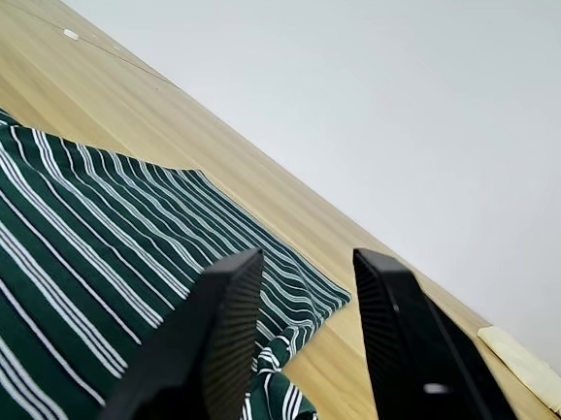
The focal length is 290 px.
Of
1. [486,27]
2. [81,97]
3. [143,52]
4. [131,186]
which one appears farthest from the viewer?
[143,52]

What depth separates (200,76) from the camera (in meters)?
0.756

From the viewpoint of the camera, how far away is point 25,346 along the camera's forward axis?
0.140 meters

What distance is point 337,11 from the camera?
0.645 metres

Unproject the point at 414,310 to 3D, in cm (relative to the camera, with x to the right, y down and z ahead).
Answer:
(3.0, 2.3, 6.4)

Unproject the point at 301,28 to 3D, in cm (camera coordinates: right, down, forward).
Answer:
(4.5, -39.0, 67.2)

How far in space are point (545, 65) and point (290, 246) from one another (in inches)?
22.86

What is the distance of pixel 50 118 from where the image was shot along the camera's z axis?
336 millimetres

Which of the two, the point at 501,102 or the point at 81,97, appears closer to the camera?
the point at 81,97

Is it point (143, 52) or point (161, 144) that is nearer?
point (161, 144)

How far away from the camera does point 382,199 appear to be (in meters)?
0.671

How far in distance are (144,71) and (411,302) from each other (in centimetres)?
83.1

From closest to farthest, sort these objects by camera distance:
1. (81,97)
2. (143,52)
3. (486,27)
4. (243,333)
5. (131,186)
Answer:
(243,333), (131,186), (81,97), (486,27), (143,52)

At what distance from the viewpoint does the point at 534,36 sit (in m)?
0.542

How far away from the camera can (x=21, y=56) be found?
0.420 m

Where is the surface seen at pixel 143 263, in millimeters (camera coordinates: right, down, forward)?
(-105, 41, 223)

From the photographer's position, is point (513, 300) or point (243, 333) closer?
point (243, 333)

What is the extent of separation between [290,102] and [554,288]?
0.681 m

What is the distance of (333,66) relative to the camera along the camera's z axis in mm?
664

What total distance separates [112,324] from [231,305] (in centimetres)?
14.2

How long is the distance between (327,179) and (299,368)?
52.1 cm

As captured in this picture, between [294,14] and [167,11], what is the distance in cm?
31.5

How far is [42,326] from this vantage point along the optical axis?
0.497ft
